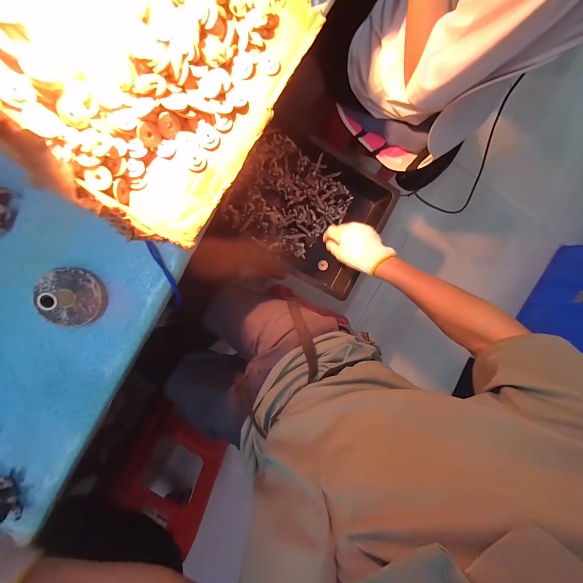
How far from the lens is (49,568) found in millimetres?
243

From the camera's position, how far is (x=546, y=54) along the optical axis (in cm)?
32.7

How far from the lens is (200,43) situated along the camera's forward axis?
299mm

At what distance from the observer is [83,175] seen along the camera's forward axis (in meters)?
0.289

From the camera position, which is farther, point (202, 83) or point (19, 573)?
point (202, 83)

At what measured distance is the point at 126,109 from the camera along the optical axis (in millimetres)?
291

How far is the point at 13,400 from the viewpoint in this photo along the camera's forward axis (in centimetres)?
33.6

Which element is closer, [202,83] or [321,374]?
[202,83]

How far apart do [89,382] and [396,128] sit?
0.789 meters

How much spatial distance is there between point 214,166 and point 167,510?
98.7 centimetres

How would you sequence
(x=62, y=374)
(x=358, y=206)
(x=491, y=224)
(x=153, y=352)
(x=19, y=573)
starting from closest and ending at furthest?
(x=19, y=573) → (x=62, y=374) → (x=153, y=352) → (x=358, y=206) → (x=491, y=224)

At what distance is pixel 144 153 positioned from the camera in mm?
318

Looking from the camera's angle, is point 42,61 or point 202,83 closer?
point 42,61

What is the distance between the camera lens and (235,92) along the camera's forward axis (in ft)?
1.098

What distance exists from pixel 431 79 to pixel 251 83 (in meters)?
0.257

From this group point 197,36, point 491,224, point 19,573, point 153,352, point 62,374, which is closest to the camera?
point 19,573

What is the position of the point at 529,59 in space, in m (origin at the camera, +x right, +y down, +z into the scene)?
(0.318, -0.310, 0.333)

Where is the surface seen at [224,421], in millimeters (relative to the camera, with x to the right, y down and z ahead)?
(-139, 269, 513)

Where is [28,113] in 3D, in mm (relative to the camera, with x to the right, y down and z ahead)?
(-261, -176, 247)

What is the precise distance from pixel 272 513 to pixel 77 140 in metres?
0.466

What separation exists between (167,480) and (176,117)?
1336 millimetres

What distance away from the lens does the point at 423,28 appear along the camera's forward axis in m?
0.351

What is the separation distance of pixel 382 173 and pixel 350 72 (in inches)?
9.28
